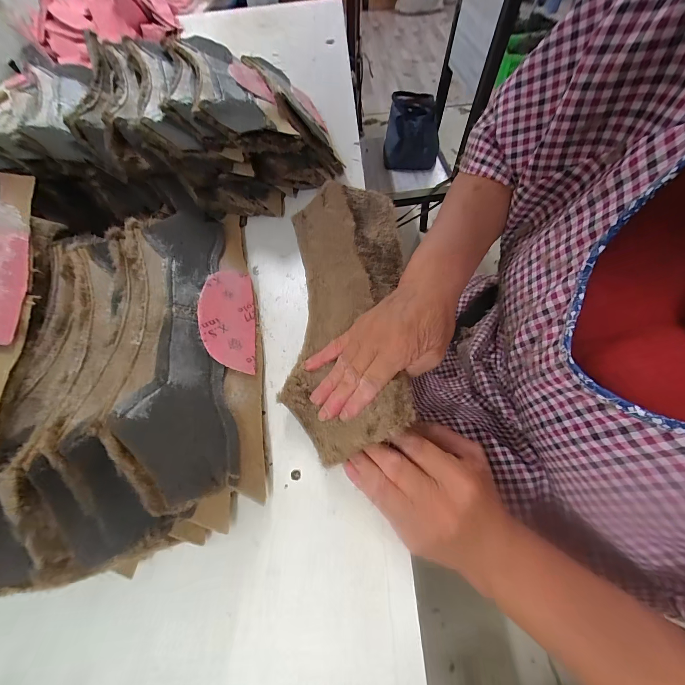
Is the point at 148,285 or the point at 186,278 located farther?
the point at 186,278

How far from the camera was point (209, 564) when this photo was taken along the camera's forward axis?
23.3cm

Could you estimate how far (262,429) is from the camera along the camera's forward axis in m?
0.28

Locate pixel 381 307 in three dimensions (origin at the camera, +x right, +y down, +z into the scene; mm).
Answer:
(36, -32, 273)

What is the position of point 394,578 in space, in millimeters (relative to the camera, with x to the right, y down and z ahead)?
(37, 169, 217)

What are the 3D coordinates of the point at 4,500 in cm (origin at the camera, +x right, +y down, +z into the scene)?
(-21.2, 9.9, 19.0)

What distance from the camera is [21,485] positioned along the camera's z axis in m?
0.20

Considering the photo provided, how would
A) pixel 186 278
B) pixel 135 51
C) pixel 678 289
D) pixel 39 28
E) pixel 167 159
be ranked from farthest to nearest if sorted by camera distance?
pixel 39 28 → pixel 135 51 → pixel 167 159 → pixel 186 278 → pixel 678 289

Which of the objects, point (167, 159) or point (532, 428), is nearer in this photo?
point (532, 428)

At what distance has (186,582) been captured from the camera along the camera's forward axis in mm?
228

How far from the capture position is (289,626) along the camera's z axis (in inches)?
8.18

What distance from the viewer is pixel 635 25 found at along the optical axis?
18.6cm

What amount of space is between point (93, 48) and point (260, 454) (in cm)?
68.9

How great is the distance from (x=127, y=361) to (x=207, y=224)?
0.23 meters

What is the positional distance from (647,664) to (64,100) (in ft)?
2.82

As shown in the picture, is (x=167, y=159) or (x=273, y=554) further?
(x=167, y=159)

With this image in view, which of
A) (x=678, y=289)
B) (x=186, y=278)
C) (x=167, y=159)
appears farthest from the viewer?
(x=167, y=159)

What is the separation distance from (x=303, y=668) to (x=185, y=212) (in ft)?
1.56

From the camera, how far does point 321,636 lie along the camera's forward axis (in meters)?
0.20

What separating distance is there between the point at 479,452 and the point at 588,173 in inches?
9.53

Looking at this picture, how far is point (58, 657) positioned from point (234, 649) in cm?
12.6

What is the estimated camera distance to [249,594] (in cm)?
22.0

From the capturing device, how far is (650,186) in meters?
0.19
